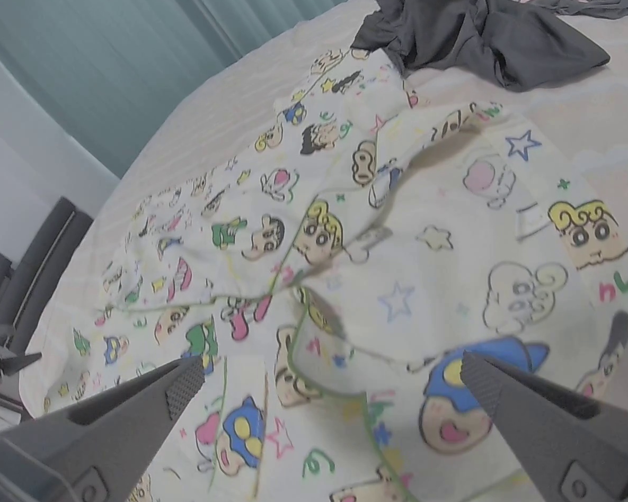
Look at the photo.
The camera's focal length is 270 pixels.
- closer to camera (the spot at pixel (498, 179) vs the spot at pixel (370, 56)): the spot at pixel (498, 179)
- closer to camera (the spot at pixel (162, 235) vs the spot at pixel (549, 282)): the spot at pixel (549, 282)
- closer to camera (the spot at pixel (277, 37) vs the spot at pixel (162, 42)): the spot at pixel (277, 37)
